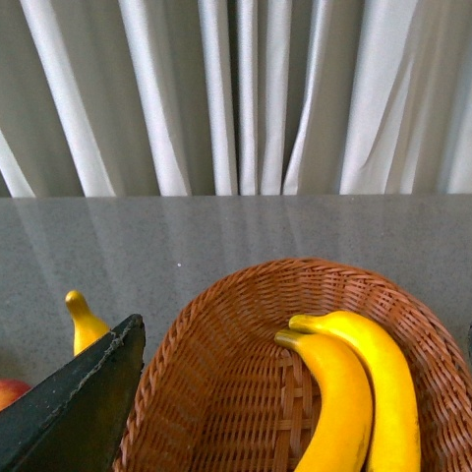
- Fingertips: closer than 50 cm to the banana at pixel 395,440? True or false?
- True
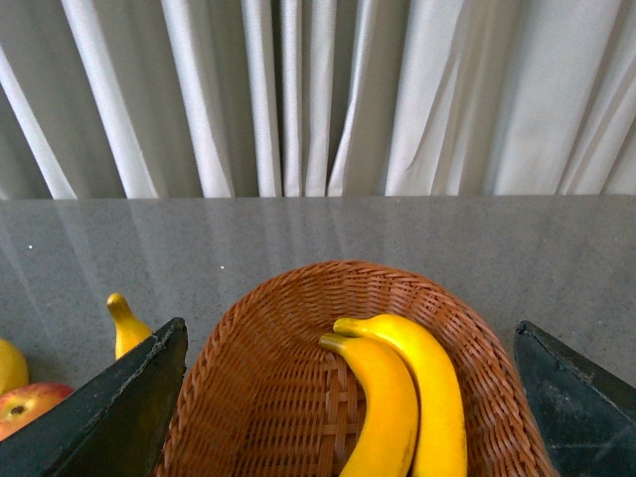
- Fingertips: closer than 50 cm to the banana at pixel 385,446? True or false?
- True
